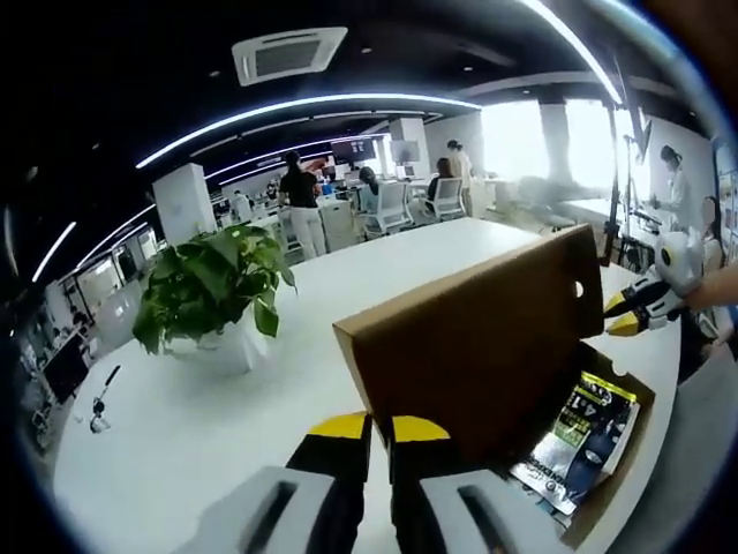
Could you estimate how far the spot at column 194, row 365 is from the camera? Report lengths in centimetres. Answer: 48.0 cm
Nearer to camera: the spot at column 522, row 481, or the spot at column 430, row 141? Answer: the spot at column 522, row 481
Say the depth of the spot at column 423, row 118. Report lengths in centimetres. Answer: 470.2 cm
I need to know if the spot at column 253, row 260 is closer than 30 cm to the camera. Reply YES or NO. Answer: NO
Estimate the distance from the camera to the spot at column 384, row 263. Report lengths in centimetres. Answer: 81.8 cm
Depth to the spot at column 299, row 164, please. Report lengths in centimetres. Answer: 226.1 cm
